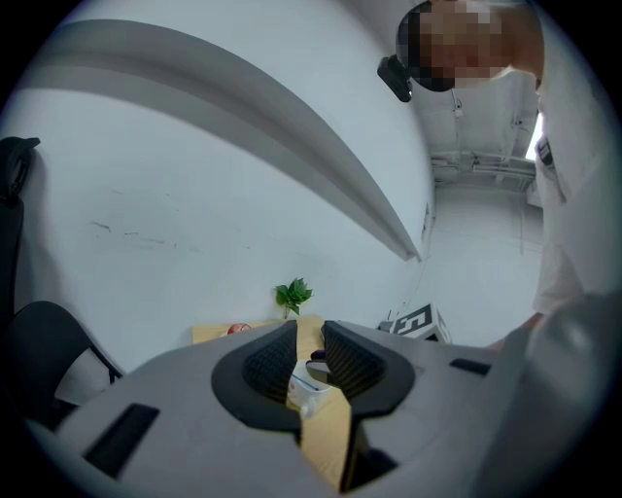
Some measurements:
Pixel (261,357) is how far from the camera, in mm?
approx. 69 mm

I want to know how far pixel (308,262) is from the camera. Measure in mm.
approx. 688 mm

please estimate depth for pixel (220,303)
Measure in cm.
approx. 45.0 cm

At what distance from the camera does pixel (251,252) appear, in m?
approx. 0.498 m

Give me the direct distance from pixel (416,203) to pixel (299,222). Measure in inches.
approx. 55.8 in

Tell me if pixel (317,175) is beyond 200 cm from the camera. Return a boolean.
false

